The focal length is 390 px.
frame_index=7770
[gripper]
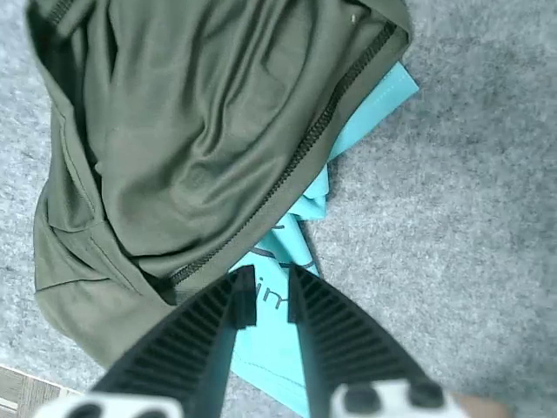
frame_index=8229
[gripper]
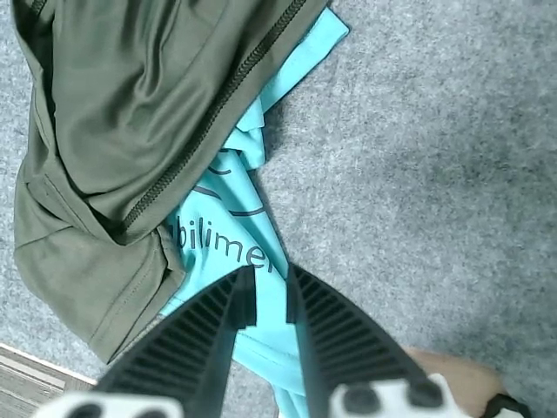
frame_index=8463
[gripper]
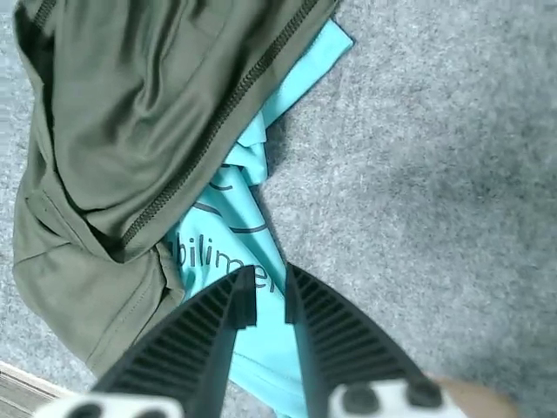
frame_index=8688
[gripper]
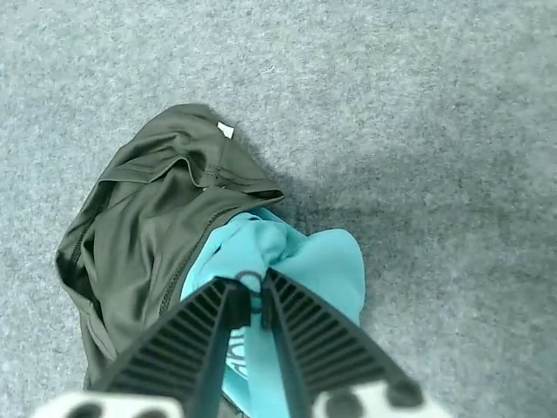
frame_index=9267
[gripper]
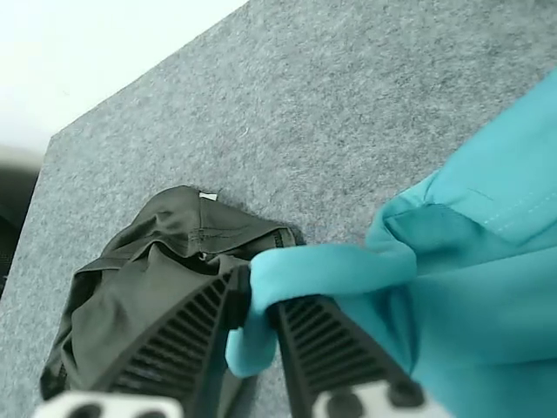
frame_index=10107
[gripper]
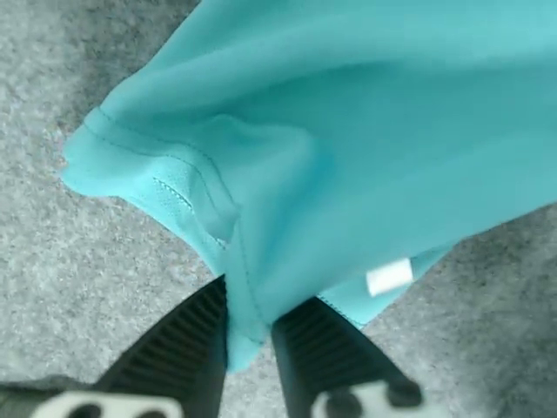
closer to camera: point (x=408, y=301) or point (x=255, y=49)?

Point (x=255, y=49)

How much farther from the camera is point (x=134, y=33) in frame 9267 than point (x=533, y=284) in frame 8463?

25.7 cm

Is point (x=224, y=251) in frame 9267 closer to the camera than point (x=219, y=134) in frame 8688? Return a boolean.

True

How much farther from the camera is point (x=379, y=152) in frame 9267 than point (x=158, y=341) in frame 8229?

15.4 cm

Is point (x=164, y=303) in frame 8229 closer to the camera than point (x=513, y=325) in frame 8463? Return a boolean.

False

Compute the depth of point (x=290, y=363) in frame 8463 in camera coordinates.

22.0 cm

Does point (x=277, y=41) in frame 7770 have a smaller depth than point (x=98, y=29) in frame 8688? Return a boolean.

True

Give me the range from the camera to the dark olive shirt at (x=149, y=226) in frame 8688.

29.7 cm

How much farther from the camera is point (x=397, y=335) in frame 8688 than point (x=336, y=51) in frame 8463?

6.3 cm

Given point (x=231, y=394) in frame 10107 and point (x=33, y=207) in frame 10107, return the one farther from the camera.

Point (x=231, y=394) in frame 10107

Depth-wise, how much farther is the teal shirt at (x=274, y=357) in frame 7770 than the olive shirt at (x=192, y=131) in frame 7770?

5.6 cm

